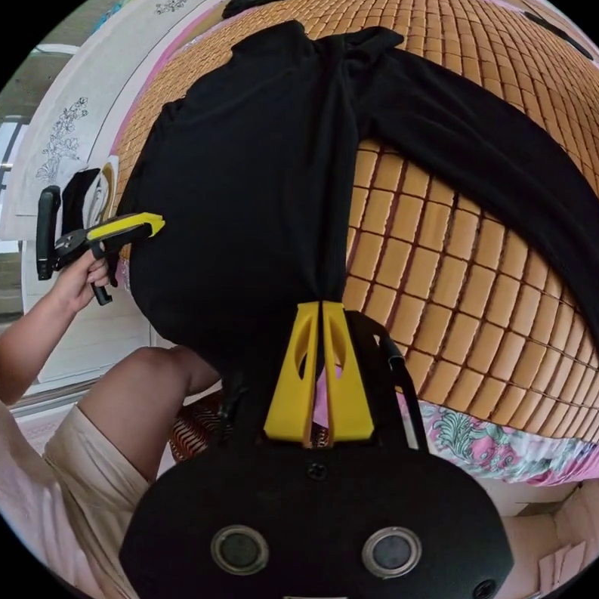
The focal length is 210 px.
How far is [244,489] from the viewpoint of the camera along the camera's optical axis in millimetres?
38

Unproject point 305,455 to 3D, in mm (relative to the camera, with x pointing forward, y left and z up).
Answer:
(46, -1, -40)

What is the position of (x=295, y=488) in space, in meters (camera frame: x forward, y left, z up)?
(0.038, 0.002, -0.045)

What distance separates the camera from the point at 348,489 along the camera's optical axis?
37 millimetres

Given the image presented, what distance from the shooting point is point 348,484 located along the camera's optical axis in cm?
3.8

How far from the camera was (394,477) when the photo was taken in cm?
3.8

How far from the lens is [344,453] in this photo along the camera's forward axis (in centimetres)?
4.5

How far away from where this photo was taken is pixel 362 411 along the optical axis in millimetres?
61

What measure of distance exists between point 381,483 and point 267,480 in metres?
0.03

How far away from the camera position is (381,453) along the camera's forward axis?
0.145 feet

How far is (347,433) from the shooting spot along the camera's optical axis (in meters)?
0.06

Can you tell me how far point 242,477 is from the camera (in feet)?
0.14

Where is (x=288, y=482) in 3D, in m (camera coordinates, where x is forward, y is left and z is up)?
(0.040, 0.004, -0.044)
